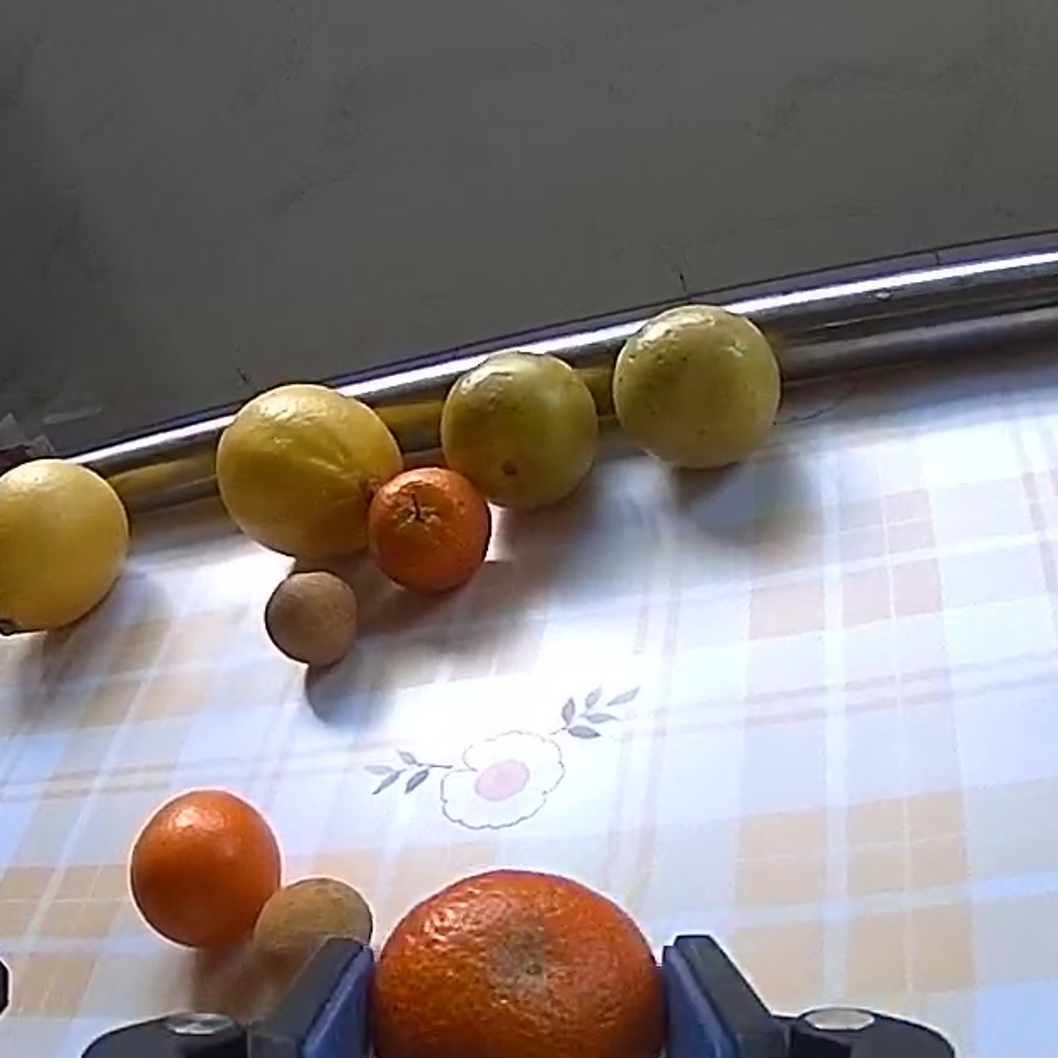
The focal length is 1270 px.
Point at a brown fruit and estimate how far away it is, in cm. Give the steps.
Location: (324, 900)
Edge pixels: (253, 941), (365, 900)
Apparent span = √((365 − 253)² + (941 − 900)²) = 119 px
Real span ≈ 2.6 cm
Distance = focal length × real span / apparent span = 1270 × 2.6 / 119 = 27.7 cm
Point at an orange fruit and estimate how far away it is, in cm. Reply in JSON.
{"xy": [521, 1023], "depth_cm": 12.5}
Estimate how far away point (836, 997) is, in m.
0.23
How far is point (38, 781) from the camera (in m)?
0.37
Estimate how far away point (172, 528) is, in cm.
45.3
